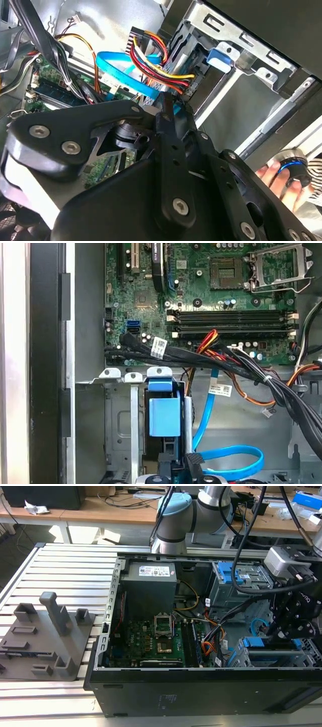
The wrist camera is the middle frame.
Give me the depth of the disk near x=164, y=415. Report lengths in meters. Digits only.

0.160

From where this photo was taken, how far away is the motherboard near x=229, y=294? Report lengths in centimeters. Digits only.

30.7

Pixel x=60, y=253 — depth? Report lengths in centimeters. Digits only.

15.7

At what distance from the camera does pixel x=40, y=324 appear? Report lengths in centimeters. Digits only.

15.1

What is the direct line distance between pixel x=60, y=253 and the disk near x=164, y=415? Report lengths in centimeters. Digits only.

12.7

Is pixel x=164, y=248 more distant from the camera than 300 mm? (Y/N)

N

